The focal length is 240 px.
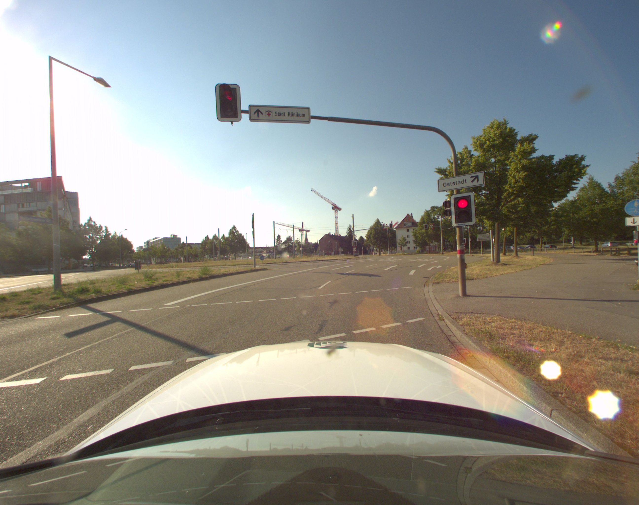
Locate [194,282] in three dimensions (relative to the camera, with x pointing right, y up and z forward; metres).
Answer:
(-7.16, -1.73, 13.18)

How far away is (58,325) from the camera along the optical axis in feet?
17.8

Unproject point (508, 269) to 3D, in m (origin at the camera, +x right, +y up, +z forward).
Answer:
(10.40, -1.05, 13.44)

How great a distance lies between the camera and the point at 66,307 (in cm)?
730

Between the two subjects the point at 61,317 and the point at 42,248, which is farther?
the point at 42,248

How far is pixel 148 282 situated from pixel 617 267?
23139mm

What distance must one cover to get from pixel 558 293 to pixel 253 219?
20.5m

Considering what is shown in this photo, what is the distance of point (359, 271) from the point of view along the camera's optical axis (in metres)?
17.5

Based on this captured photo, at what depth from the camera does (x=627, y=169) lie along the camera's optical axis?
19496 millimetres

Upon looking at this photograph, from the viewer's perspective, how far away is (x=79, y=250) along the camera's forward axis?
50.4 m

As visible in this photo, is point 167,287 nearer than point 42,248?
Yes

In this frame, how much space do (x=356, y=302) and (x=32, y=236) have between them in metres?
67.3

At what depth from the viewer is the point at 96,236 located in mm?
56576

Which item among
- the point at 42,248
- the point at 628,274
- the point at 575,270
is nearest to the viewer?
the point at 628,274

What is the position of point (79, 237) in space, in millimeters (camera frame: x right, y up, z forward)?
(-55204, 2973, 53964)

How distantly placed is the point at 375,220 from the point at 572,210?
51275 mm

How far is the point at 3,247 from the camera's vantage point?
1527 inches

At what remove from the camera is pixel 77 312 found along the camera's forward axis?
22.1 feet

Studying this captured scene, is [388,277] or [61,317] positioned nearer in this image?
[61,317]

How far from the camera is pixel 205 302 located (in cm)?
746

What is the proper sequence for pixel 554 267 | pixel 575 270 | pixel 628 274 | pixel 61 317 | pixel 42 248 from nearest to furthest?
pixel 61 317, pixel 628 274, pixel 575 270, pixel 554 267, pixel 42 248

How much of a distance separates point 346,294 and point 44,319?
821cm

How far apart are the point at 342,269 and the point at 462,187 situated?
12.9 m
